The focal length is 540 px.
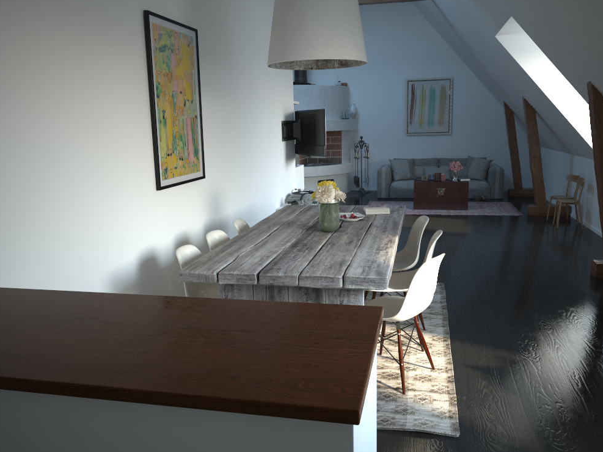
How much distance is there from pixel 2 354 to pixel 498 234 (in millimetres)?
6749

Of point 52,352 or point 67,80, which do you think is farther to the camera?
point 67,80

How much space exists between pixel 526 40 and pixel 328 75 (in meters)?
5.67

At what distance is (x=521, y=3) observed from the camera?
198 inches

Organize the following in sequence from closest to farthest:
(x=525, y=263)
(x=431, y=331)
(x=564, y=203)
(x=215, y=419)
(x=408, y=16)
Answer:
1. (x=215, y=419)
2. (x=431, y=331)
3. (x=525, y=263)
4. (x=564, y=203)
5. (x=408, y=16)

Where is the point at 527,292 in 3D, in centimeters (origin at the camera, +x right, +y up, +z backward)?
(204, -60, -491)

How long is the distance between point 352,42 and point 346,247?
133 centimetres

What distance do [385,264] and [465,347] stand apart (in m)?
1.20

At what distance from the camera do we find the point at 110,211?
321cm

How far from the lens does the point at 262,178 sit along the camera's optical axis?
6187mm

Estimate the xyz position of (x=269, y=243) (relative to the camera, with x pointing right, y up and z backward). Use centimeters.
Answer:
(-21, -12, -358)

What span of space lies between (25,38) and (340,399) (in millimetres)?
2245

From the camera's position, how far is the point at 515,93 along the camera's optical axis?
8.77m

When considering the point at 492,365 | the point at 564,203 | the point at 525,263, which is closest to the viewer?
the point at 492,365

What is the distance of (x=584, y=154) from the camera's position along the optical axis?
7705 millimetres

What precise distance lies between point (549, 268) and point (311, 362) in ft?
16.0

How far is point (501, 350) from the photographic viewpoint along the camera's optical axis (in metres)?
3.70

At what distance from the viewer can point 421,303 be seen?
3115 millimetres

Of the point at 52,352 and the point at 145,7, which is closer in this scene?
the point at 52,352

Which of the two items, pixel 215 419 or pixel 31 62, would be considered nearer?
pixel 215 419

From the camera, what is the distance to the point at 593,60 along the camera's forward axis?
449cm

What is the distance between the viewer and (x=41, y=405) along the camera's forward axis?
149 cm

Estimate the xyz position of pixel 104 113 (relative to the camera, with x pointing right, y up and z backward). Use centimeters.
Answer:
(-114, 65, -313)
